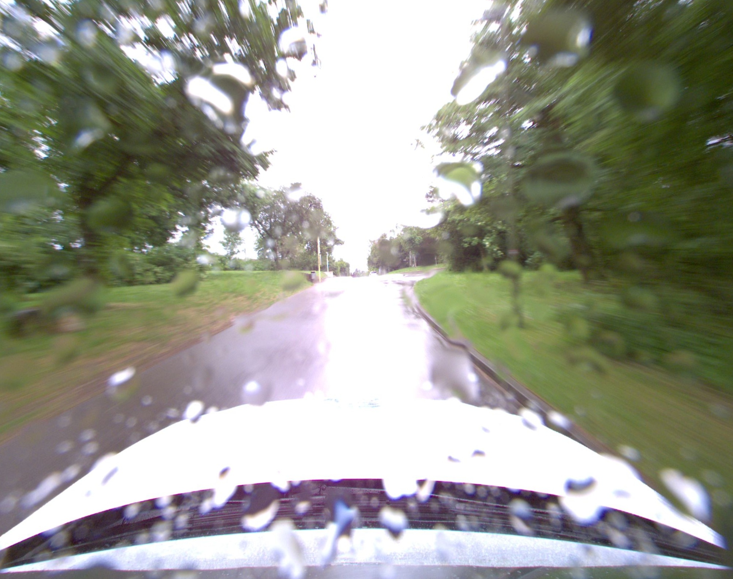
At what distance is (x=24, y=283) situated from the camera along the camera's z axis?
9.09 m

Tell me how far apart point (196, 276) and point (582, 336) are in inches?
704

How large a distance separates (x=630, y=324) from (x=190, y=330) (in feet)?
25.3

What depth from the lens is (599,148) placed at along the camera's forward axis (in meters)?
5.83

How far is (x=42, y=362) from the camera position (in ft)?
14.9

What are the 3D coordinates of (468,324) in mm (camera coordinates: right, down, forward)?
(1955, 651, 7139)

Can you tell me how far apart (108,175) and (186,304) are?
395 centimetres

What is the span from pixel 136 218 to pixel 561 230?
49.8 feet

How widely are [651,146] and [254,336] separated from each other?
7.28 metres

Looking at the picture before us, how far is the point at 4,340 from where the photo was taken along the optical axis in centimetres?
520

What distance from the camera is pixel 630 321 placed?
4.38 m

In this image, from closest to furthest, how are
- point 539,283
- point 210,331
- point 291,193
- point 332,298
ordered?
point 210,331
point 539,283
point 332,298
point 291,193

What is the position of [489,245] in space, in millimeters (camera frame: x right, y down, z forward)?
(7033, -2581, 20805)

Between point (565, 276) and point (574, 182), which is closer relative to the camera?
point (574, 182)

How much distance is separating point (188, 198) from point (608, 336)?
20.0 metres

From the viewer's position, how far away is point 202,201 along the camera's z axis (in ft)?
63.7

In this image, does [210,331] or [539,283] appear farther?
[539,283]

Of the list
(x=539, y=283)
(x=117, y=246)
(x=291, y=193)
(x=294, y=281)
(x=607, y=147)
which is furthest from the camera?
(x=291, y=193)

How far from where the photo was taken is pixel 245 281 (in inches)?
625

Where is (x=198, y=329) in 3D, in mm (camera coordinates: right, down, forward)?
(-3739, 875, 7738)

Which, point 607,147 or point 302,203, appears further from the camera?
point 302,203

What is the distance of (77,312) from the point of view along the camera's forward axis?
20.1ft

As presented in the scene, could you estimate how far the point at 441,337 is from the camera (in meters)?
7.37
